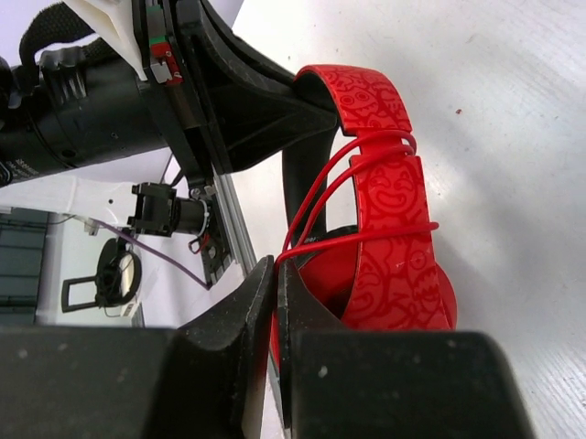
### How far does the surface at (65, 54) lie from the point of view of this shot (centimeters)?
17.4

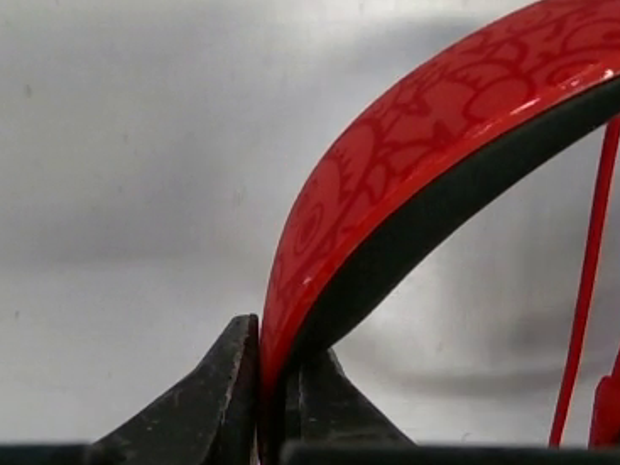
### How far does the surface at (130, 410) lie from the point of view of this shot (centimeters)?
23.0

